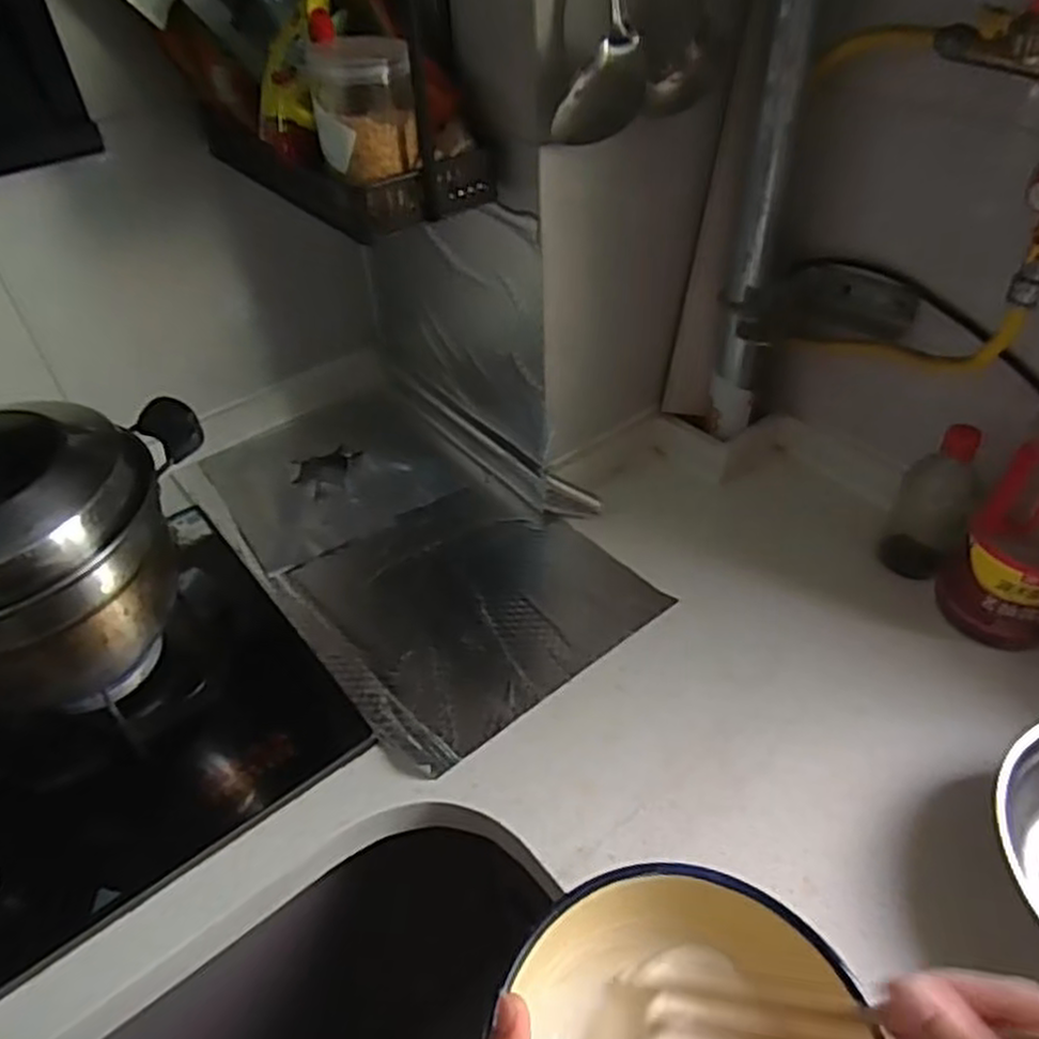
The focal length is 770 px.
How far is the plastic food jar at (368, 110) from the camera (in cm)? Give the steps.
Edge pixels: (363, 35), (363, 185)
True span ~ 12.9 cm
Apparent span = 185 - 35 = 150 px
Depth = focal length * true span / apparent span = 770 * 12.9 / 150 = 66.2 cm
